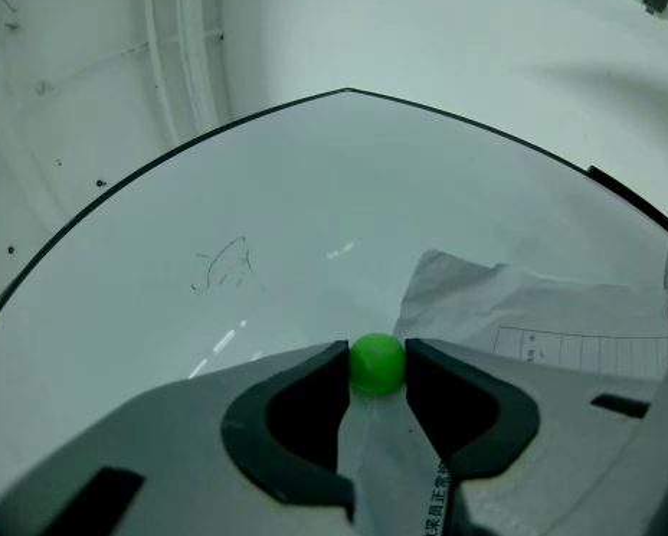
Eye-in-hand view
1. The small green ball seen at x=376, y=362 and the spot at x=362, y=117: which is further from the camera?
the spot at x=362, y=117
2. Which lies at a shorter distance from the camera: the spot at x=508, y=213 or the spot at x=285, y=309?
the spot at x=285, y=309
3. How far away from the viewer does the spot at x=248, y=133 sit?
about 28.6 centimetres
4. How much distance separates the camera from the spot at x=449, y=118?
about 31.0 centimetres
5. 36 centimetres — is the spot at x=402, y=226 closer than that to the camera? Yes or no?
yes
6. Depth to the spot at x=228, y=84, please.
about 143.8 centimetres
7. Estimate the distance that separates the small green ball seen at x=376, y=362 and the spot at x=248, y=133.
about 34.2 centimetres
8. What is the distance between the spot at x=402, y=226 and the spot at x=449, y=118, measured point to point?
about 33.4 centimetres
